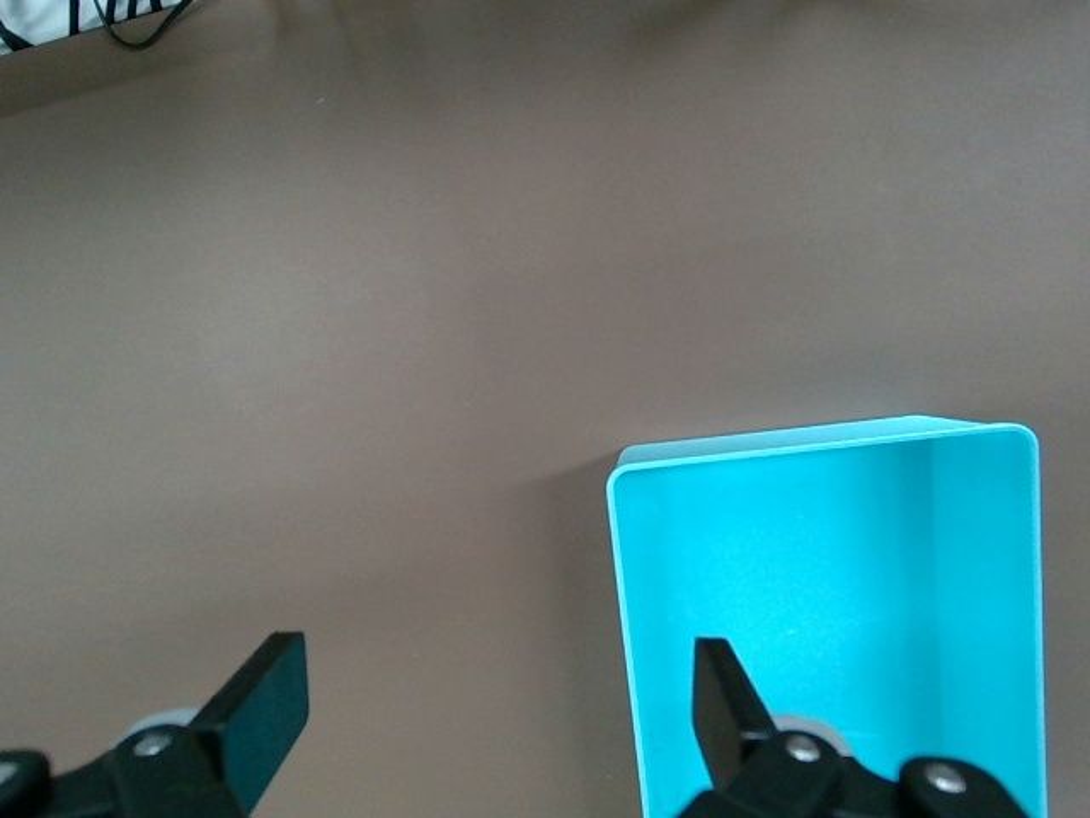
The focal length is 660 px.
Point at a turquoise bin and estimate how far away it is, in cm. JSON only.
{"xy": [860, 554], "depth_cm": 46.8}
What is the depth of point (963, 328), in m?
0.45
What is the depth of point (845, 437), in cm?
40.4
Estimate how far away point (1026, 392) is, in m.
0.45
